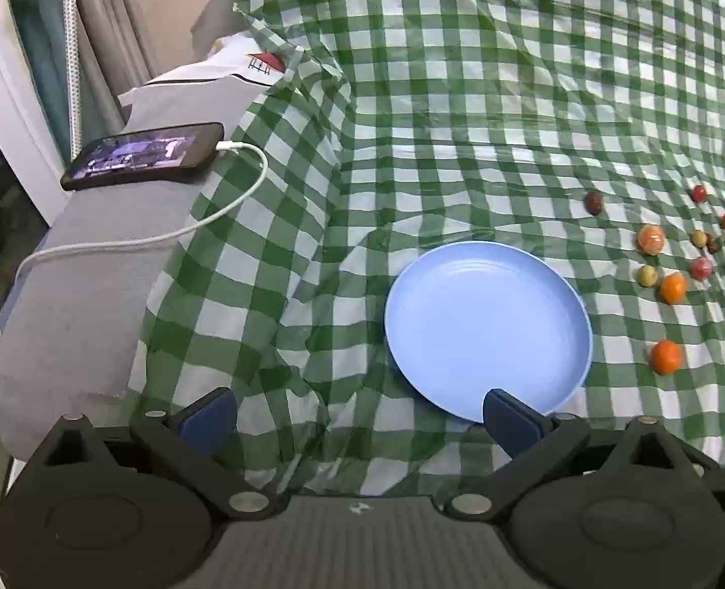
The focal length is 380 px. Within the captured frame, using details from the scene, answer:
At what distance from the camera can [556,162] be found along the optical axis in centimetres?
50.9

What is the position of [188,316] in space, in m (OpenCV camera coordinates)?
(-0.119, 0.015, 0.241)

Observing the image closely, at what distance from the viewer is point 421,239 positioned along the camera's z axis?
1.383 ft

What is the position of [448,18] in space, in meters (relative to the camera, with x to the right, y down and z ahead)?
(0.140, -0.450, 0.487)

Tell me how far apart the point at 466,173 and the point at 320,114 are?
0.730ft

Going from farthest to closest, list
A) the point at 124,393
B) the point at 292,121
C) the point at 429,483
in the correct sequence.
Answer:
the point at 292,121, the point at 429,483, the point at 124,393

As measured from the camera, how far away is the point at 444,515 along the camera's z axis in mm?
57

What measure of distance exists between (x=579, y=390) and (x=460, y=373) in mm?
121

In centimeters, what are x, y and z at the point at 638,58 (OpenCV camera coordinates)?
(50.9, -44.0, 45.8)

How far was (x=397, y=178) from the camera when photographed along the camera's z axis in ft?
1.637

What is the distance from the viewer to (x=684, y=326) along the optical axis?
32.8 cm

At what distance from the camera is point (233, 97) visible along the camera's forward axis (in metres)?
0.378

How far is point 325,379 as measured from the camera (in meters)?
0.330

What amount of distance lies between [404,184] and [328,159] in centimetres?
10.7

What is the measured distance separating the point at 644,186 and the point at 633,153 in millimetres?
78

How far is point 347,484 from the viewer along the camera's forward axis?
10.21 inches

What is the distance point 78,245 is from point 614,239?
0.571m

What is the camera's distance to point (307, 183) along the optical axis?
420mm

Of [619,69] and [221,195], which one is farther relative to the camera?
[619,69]

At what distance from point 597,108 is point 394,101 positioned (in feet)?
1.185

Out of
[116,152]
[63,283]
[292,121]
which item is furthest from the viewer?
[292,121]

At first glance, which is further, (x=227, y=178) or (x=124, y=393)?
(x=227, y=178)

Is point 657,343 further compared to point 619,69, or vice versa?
point 619,69
